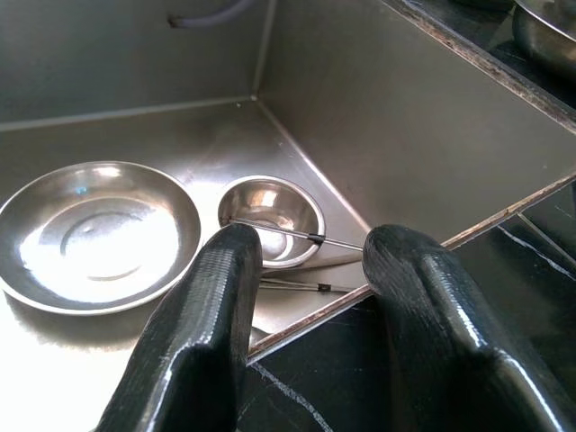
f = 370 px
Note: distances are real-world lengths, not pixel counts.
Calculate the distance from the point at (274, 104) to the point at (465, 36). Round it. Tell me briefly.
approx 29 centimeters
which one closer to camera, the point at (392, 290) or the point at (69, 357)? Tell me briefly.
The point at (392, 290).
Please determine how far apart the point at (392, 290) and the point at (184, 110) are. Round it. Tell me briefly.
Estimated: 51 centimeters.
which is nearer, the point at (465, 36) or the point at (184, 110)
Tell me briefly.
The point at (465, 36) sits closer.
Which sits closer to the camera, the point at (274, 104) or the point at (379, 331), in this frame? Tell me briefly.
The point at (379, 331), by the look of it.
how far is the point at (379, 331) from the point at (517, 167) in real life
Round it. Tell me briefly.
About 28 centimeters apart.
